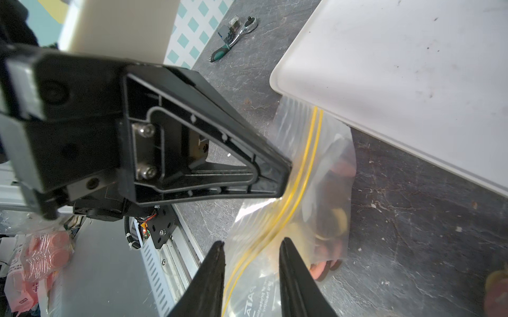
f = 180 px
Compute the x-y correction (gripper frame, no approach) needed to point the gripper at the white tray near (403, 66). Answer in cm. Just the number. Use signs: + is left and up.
-19.6, 7.9

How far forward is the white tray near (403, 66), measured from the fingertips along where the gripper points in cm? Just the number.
19.0

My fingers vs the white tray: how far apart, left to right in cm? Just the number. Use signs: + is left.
-19.6

